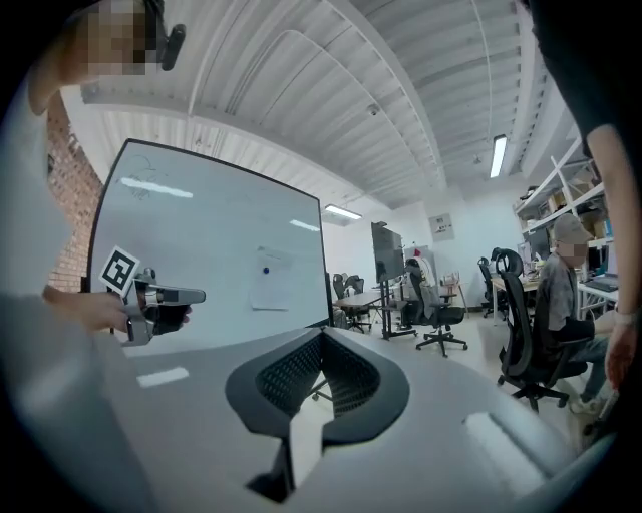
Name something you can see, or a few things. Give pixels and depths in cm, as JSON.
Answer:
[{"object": "paper", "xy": [268, 281], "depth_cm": 72.7}]

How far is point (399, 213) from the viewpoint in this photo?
3.51 metres

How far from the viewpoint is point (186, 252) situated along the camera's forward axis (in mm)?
476

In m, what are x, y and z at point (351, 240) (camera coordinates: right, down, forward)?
(0.865, -0.372, 4.427)

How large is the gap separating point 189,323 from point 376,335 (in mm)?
2620

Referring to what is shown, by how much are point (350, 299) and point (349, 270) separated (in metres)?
2.07

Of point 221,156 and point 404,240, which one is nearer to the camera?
point 221,156

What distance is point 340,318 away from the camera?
2265 millimetres

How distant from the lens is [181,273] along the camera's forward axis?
1.481 ft

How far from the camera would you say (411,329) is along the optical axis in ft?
7.34

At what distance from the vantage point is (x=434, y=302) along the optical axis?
1589 millimetres

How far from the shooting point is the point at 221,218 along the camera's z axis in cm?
60.3

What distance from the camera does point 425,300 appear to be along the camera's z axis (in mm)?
1583

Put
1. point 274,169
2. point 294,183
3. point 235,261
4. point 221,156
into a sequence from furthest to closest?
1. point 294,183
2. point 274,169
3. point 221,156
4. point 235,261

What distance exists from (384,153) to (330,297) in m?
2.39

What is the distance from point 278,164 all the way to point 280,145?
625 millimetres

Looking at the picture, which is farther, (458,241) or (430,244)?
(430,244)

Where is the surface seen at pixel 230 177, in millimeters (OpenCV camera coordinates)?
(-467, -385, 653)
